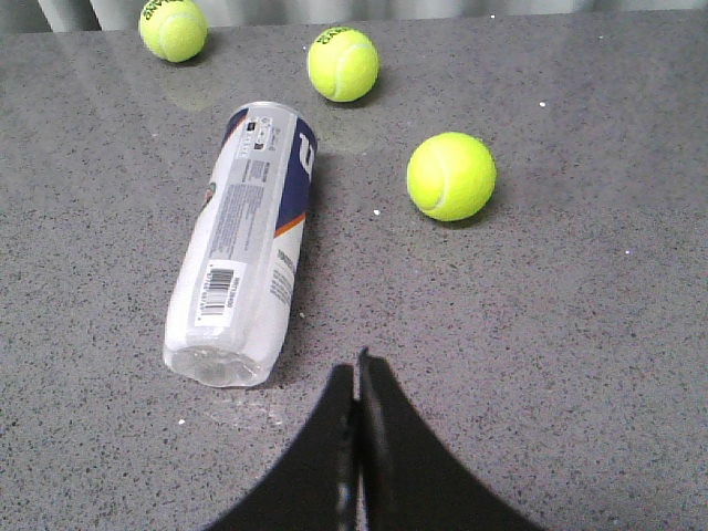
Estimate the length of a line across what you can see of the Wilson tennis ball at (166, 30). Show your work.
True size ~ 6.8 cm
Opposite edges: (139, 30), (207, 30)
Size in the image = 207 - 139 = 68 px
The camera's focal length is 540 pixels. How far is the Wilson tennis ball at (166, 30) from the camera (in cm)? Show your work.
Depth = focal length * true size / size in the image = 540 * 6.8 / 68 = 54.0 cm
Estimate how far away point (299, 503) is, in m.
0.067
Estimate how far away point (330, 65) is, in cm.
50.2
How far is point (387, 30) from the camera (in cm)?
63.0
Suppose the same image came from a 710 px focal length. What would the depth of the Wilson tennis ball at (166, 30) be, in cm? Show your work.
Depth = focal length * true size / size in the image = 710 * 6.8 / 68 = 71.0 cm
